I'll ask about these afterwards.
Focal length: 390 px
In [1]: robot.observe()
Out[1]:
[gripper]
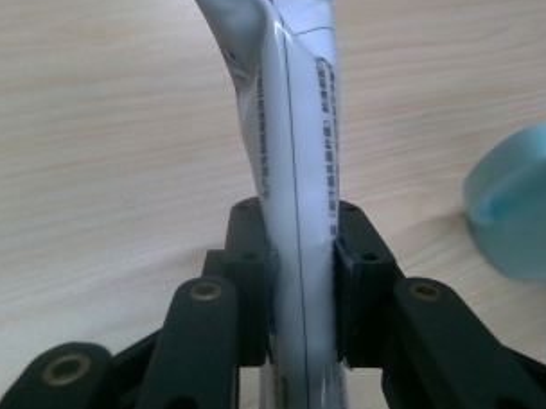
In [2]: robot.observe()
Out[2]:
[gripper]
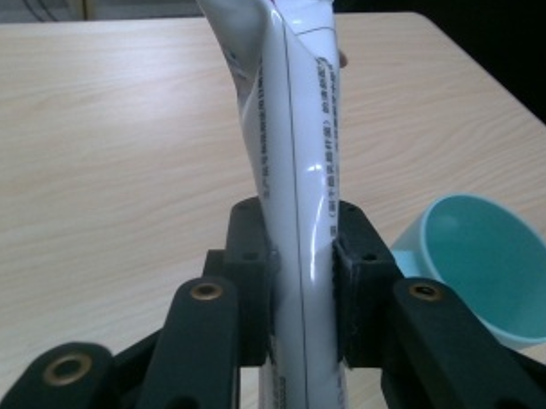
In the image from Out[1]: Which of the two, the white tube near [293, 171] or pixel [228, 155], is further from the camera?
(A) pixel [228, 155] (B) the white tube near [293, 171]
(A) pixel [228, 155]

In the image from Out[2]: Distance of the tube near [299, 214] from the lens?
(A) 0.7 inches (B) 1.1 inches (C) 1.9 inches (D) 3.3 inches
(D) 3.3 inches

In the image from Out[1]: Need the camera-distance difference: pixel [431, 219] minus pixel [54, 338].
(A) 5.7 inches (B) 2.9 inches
(B) 2.9 inches

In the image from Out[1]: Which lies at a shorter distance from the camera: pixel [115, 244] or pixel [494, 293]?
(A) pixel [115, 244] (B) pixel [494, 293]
(A) pixel [115, 244]

